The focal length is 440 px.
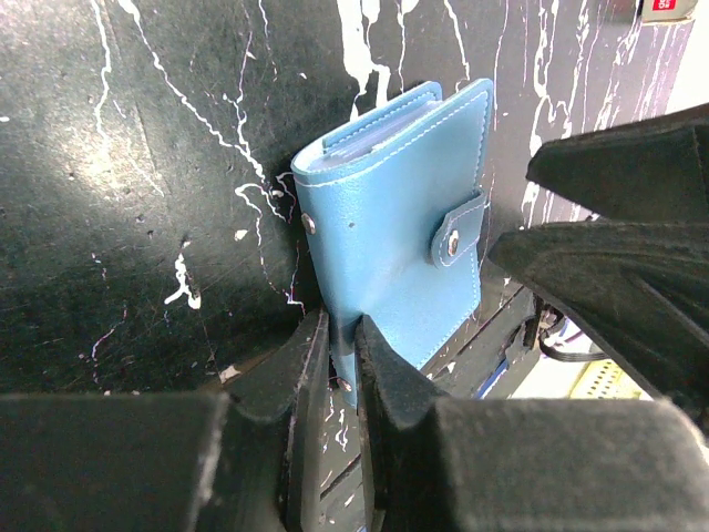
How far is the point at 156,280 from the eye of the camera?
0.101 meters

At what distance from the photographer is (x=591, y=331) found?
0.125 metres

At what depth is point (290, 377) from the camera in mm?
90

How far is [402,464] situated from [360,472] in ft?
0.632

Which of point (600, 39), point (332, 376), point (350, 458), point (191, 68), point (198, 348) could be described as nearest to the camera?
point (191, 68)

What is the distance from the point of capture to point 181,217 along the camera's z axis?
10.0 cm

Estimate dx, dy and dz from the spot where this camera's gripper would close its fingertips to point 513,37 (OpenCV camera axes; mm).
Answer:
(74, -119, 36)

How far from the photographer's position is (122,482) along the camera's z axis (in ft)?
0.099

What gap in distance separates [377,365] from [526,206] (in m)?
0.207

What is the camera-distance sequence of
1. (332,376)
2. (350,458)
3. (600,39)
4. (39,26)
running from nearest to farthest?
(39,26) < (332,376) < (350,458) < (600,39)

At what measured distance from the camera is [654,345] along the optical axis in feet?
0.396

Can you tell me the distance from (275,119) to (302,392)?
0.069m

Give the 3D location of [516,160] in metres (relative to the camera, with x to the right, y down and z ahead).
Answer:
(0.091, -0.058, 0.231)

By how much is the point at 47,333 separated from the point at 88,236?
2.1cm

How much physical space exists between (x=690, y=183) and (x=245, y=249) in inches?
5.36

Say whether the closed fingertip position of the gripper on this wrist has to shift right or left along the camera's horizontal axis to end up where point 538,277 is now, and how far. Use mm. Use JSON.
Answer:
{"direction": "right", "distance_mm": 58}

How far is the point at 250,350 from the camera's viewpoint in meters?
0.132

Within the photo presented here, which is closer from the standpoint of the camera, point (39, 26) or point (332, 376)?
point (39, 26)

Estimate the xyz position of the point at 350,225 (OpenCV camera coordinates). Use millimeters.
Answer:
(1, -12, 117)

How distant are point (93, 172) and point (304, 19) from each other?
2.45 inches

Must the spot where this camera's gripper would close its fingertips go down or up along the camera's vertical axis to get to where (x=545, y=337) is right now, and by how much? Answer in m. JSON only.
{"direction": "down", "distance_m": 0.036}

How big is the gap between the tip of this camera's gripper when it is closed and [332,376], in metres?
0.030

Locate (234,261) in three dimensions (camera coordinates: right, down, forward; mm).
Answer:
(-30, -2, 116)

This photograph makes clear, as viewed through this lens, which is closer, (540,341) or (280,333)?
(280,333)

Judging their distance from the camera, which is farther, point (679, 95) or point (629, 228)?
point (679, 95)

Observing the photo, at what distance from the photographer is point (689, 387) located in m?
0.117

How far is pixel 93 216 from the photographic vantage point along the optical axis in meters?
0.086
